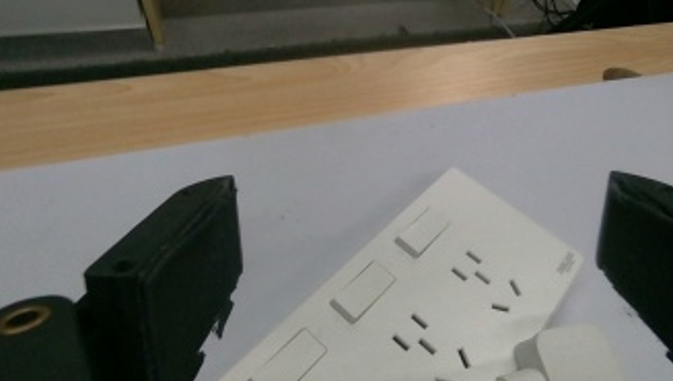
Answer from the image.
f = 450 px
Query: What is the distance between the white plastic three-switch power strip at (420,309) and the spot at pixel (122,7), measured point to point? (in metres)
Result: roughly 1.363 m
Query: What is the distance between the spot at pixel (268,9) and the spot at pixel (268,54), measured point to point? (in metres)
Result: roughly 0.265 m
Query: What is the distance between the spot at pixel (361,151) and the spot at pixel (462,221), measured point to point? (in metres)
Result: roughly 0.087 m
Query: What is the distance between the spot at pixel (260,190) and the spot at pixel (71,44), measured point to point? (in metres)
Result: roughly 1.331 m
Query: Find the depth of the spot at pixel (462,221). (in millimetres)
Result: roughly 227 mm
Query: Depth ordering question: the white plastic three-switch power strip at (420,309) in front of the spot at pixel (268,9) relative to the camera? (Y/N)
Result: Y
